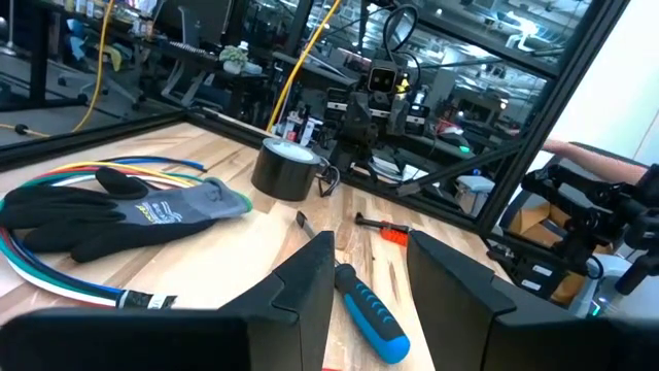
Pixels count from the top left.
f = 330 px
lens-to-spot at pixel (490, 205) distance ... 771 millimeters
the spot at pixel (113, 56) distance from viewpoint ... 2973 millimeters
measured depth of the spot at pixel (168, 140) ... 622 millimeters
camera range to the spot at pixel (270, 254) ... 415 millimeters
